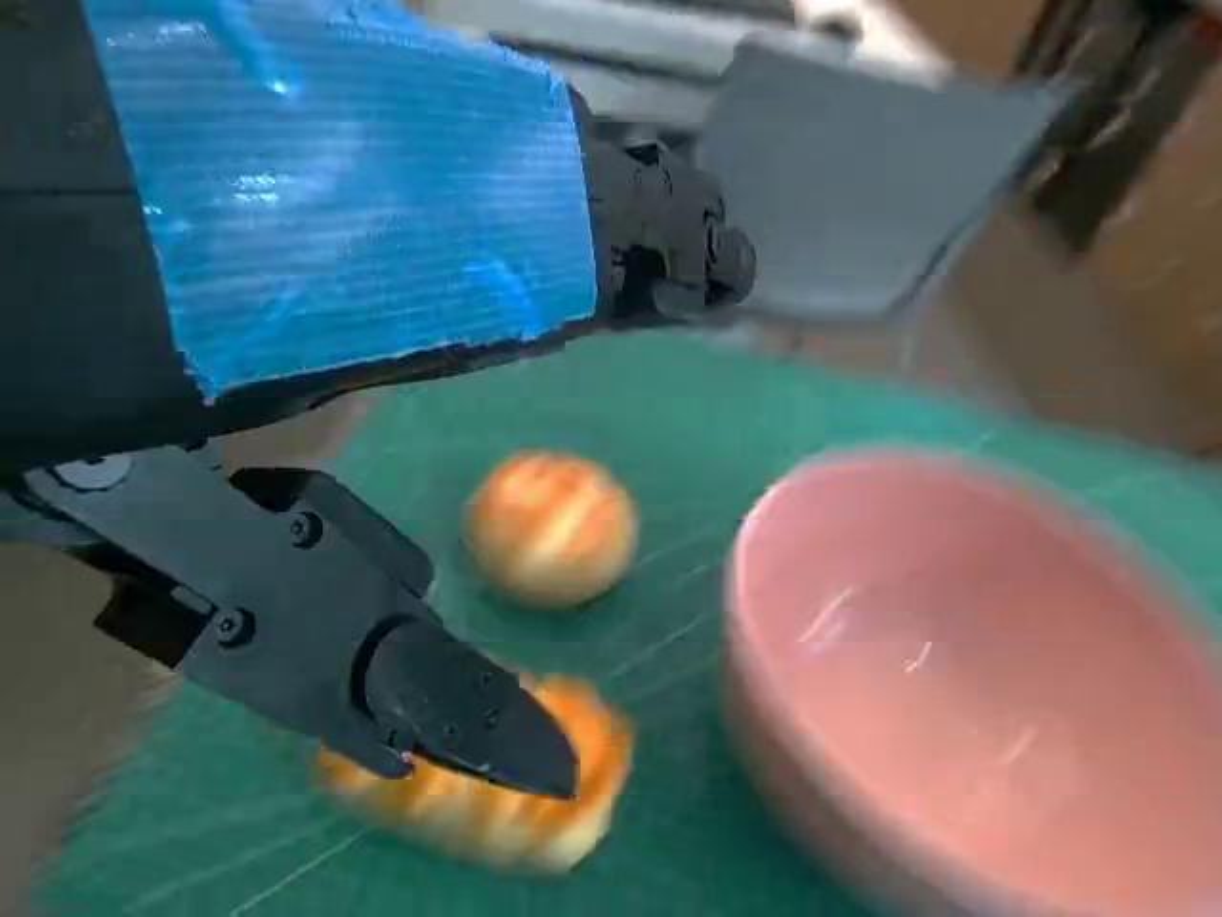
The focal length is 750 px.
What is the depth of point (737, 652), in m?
0.24
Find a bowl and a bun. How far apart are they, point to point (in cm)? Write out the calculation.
Bowl: at (972, 667), depth ≈ 34.0 cm
Bun: at (550, 528), depth ≈ 33.0 cm
Gap in the image plane ≈ 20.2 cm
Depth gap = 34.0 − 33.0 = 1.0 cm
Straight-line distance = √(gap in the image plane² + depth gap²) = √(20.2² + 1.0²) = 20.2 cm
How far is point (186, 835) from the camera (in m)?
0.26
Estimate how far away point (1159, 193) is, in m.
2.16
